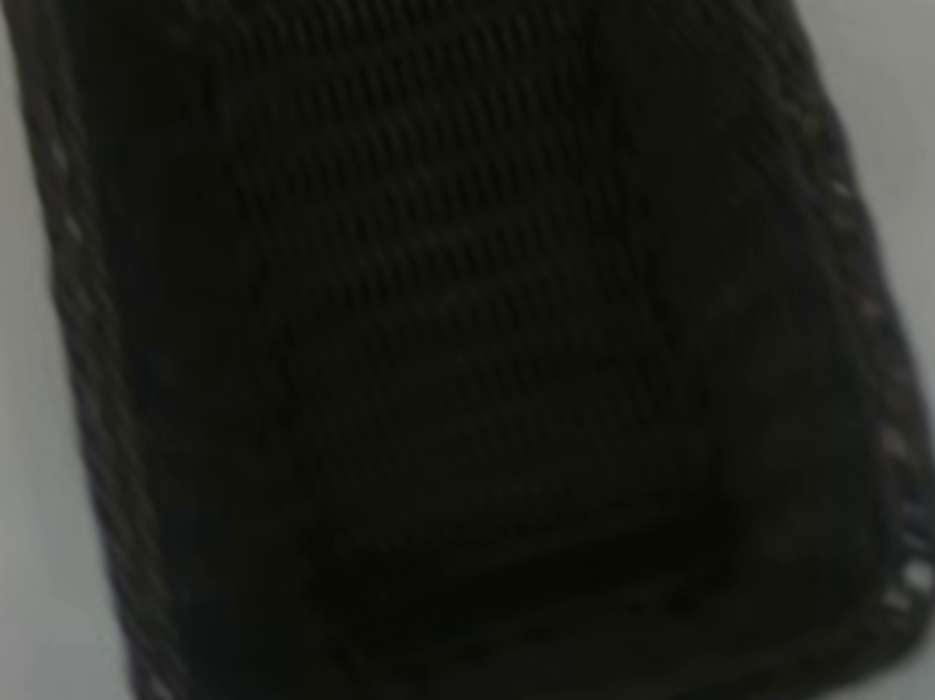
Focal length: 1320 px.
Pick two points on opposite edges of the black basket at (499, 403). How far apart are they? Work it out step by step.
True size ≈ 19.3 cm
Opposite edges: (77, 388), (870, 230)
Apparent size = √((870 - 77)² + (388 - 230)²) = 809 px
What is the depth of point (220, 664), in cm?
33.1
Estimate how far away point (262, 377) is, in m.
0.42
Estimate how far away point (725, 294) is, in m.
0.37
